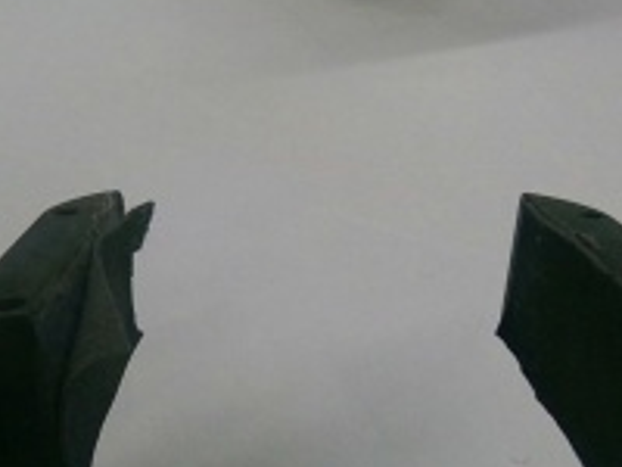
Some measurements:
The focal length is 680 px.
In this image, the depth of the spot at x=573, y=7 is roughly 31.3 cm.
Comparing the spot at x=91, y=150 and the spot at x=69, y=356, the smaller distance from the camera belongs to the spot at x=69, y=356.
The spot at x=368, y=228 lies at roughly 19.2 cm from the camera.
Comparing how far the spot at x=76, y=179 and the spot at x=213, y=79 are from the camera, the farther is the spot at x=213, y=79.
